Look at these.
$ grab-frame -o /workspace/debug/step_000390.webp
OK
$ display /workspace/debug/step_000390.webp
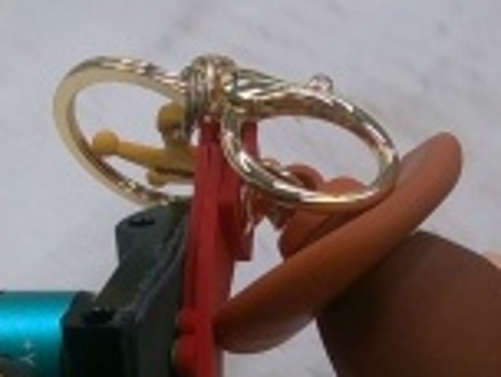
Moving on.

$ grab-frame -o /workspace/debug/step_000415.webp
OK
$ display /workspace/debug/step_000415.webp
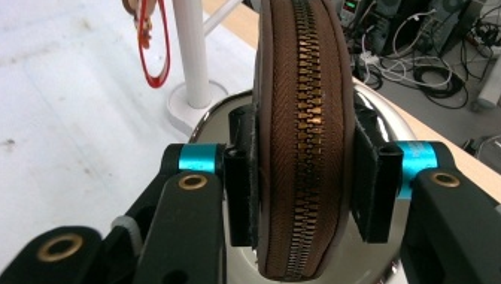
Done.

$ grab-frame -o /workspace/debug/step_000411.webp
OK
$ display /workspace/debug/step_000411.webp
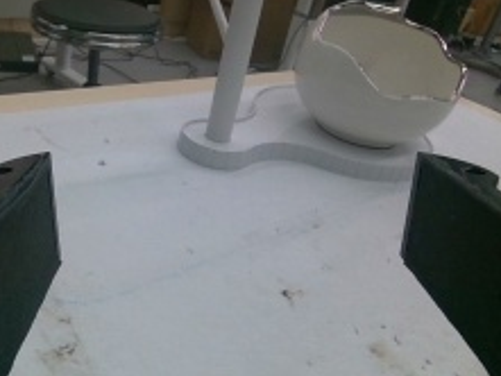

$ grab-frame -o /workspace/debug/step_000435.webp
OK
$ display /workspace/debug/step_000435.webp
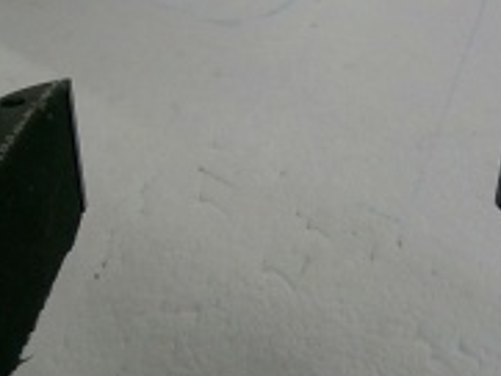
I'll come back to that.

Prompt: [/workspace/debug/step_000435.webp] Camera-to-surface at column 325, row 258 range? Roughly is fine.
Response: 178 mm

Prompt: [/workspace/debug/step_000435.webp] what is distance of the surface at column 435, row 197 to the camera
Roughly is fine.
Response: 193 mm

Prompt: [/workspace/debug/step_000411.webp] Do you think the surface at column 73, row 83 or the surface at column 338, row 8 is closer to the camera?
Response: the surface at column 338, row 8

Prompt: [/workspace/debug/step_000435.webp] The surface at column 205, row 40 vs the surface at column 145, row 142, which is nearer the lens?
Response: the surface at column 145, row 142

